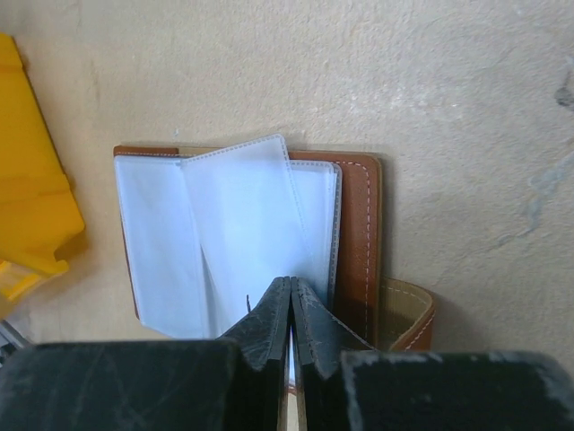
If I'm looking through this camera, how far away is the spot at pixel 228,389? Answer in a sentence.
From the viewpoint of this photo, the spot at pixel 228,389 is 1.3in away.
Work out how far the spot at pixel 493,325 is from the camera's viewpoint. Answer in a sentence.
The depth at the spot at pixel 493,325 is 4.4in.
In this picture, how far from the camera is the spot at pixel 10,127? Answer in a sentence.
The depth of the spot at pixel 10,127 is 9.9in.
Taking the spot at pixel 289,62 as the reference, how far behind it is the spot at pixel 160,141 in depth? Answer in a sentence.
Along the optical axis, the spot at pixel 160,141 is offset behind the spot at pixel 289,62 by 2.3in.
